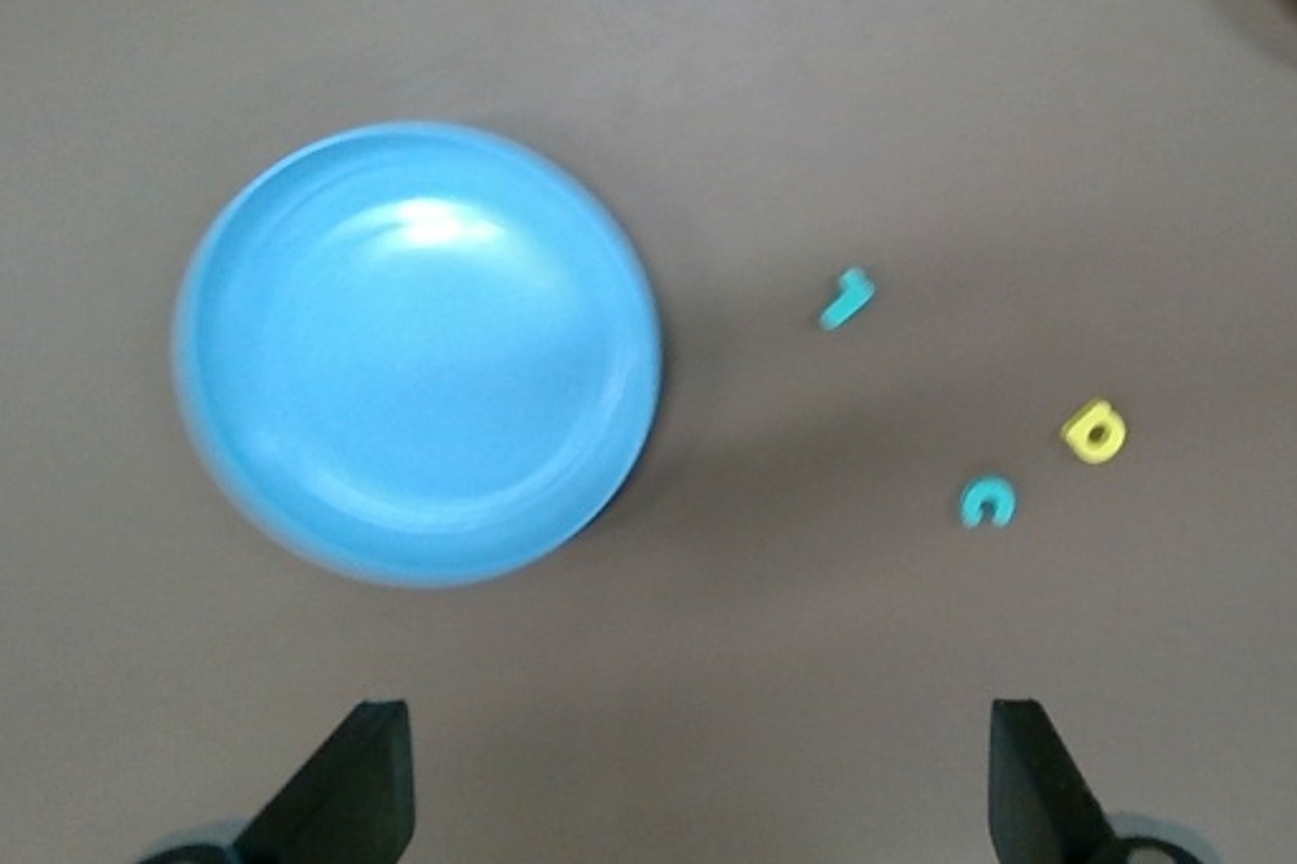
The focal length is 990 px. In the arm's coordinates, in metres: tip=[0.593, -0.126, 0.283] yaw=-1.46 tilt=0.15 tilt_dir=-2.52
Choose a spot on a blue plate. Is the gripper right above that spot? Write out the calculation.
Blue plate: at (416, 338)
Where the gripper would land: (696, 351)
Error right in the picture: about -0.123 m
Error up in the picture: about 0.011 m
Picture right, in the arm's axes = (cos(yaw), sin(yaw)) = (cos(-1.46), sin(-1.46)) = (0.111, -0.994)
Picture up, in the arm's axes = (-sin(yaw), cos(yaw)) = (0.994, 0.111)
Move = error right * picture right + error up * picture up = -0.123 * (0.111, -0.994) + 0.011 * (0.994, 0.111) = (-0.003, 0.123) m
Target = tip + move = (0.593, -0.126) + (-0.003, 0.123) = (0.590, -0.003) m
Length of the move = sqrt((-0.003)^2 + 0.123^2) = 0.123 m
Lined up (within 0.02 m)? 0.123 >= 0.02, so no
